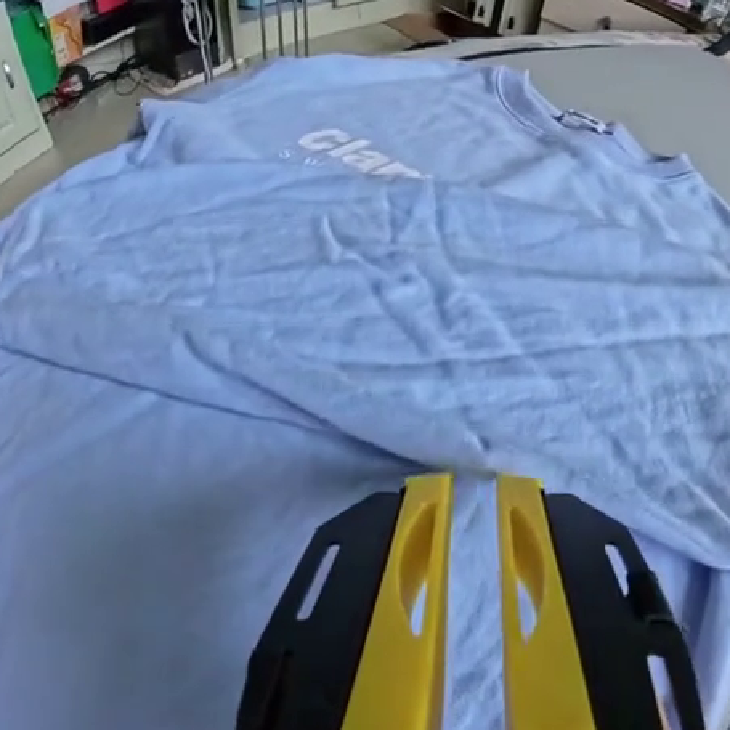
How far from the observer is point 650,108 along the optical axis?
1.650 feet

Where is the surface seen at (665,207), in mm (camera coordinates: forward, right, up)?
(335, 249, 155)

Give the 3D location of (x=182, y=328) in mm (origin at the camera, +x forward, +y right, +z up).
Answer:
(252, -103, 24)

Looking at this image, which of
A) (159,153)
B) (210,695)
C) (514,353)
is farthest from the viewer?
(159,153)

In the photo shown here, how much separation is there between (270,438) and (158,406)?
6.6 cm

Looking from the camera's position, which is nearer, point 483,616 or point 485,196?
point 483,616

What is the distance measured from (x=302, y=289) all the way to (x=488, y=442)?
0.14 metres

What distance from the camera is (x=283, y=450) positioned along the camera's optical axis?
210mm

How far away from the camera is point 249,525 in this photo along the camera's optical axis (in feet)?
0.61

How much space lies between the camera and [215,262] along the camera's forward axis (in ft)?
0.92

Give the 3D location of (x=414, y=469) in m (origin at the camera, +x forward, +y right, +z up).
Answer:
(0.211, 0.023, -0.049)

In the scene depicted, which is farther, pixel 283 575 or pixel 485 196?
pixel 485 196

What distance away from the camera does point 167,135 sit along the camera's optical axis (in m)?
0.38

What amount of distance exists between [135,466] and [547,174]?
0.36 metres

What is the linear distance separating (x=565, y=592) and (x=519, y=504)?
0.097 ft

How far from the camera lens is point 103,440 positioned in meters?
0.22

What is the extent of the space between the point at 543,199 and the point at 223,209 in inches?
9.06

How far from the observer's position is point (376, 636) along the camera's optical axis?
0.07m

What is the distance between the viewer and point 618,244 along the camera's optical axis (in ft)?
0.96

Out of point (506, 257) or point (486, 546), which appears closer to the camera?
point (486, 546)

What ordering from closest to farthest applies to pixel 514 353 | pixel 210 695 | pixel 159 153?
pixel 210 695 < pixel 514 353 < pixel 159 153

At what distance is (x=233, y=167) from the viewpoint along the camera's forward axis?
33.8 centimetres

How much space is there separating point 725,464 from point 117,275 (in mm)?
379
